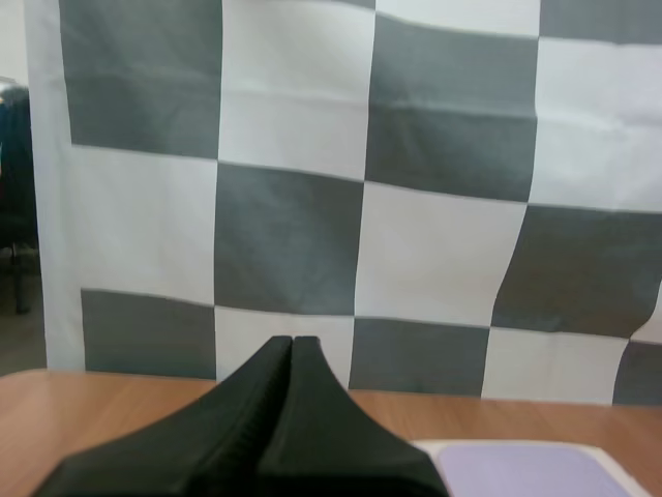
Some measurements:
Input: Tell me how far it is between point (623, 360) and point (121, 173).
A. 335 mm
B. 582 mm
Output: B.
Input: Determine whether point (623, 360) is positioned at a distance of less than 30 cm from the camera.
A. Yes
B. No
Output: B.
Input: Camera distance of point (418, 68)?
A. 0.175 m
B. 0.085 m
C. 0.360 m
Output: C.
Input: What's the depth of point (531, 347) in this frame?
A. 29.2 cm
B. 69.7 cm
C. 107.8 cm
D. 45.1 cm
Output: D.
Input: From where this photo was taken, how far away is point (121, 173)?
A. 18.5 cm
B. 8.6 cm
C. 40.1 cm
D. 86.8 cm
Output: C.
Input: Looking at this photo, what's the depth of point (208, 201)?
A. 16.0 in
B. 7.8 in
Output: A.
